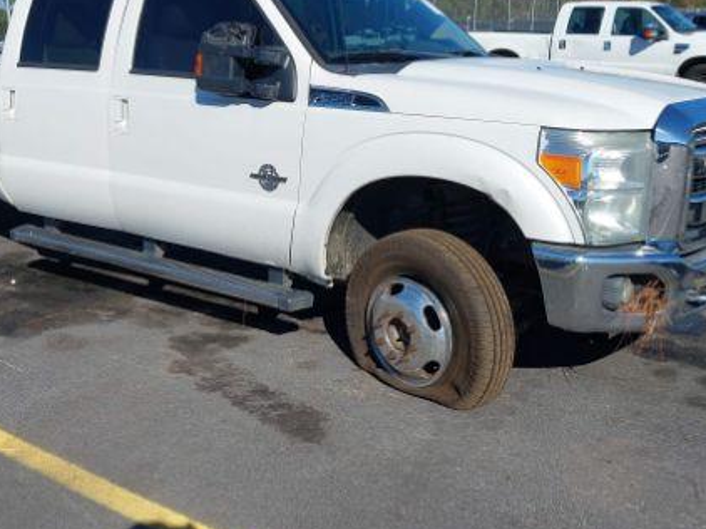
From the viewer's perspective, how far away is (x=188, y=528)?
10.7 feet

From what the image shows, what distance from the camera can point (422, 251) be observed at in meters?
4.13

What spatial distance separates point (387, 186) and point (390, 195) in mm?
190

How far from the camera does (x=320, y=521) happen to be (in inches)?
131

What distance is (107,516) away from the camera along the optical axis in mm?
3304

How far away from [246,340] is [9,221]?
3755mm

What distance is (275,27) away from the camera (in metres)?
4.45

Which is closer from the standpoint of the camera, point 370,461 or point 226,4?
point 370,461

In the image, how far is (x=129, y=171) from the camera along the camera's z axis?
5.06 metres

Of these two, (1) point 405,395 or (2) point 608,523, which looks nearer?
(2) point 608,523

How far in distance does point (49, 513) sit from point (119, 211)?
227cm

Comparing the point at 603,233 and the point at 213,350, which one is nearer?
the point at 603,233

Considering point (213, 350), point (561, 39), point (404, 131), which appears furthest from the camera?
point (561, 39)

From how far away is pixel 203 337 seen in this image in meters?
5.17

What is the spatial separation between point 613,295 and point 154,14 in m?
2.92

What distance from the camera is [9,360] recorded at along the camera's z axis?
186 inches

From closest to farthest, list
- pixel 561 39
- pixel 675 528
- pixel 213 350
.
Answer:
pixel 675 528 < pixel 213 350 < pixel 561 39

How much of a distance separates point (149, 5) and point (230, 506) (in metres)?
2.94

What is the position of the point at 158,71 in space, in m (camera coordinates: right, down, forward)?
(-1.08, -1.07, 4.89)

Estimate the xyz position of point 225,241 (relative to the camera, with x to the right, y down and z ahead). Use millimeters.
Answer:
(-694, -122, 4807)

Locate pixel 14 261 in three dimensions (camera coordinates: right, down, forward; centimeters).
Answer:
(-259, -2, 666)

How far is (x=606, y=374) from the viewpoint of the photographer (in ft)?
15.7

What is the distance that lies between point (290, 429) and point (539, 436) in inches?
43.7
